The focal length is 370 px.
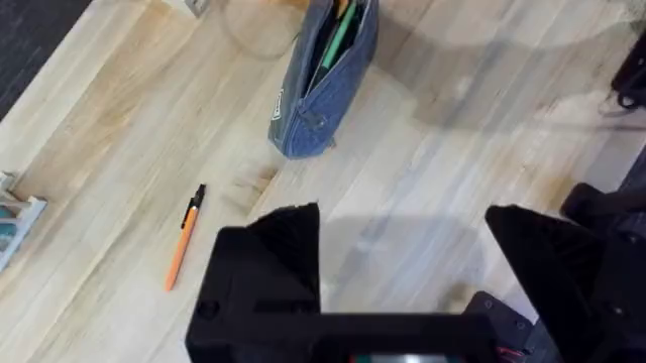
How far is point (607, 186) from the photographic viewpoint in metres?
0.44

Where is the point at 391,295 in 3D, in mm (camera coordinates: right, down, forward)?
(86, 135, 447)

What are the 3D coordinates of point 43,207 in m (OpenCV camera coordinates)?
(-0.392, 0.031, 0.522)

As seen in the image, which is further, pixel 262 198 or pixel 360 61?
pixel 262 198

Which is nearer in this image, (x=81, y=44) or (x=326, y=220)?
(x=326, y=220)

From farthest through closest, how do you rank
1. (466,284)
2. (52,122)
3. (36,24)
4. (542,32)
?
(36,24), (52,122), (542,32), (466,284)

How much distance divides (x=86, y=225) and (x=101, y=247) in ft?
0.13

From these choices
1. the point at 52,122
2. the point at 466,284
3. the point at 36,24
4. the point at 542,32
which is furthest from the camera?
the point at 36,24

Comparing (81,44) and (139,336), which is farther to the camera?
(81,44)

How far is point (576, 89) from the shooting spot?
1.503ft

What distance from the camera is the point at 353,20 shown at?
0.47 m

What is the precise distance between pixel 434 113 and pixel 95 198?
18.83 inches

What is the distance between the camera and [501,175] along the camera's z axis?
45.3cm

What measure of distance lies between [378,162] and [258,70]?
8.37 inches

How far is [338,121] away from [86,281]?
403mm

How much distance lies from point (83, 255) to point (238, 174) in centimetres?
24.3

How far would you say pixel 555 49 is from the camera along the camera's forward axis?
1.539 ft

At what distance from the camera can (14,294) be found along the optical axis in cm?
50.8

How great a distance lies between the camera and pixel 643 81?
1.430ft

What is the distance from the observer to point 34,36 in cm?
163.1

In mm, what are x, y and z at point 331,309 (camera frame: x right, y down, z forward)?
(14, 153, 455)

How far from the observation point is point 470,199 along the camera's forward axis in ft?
1.49

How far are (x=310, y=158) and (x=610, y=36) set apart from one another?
0.41 metres
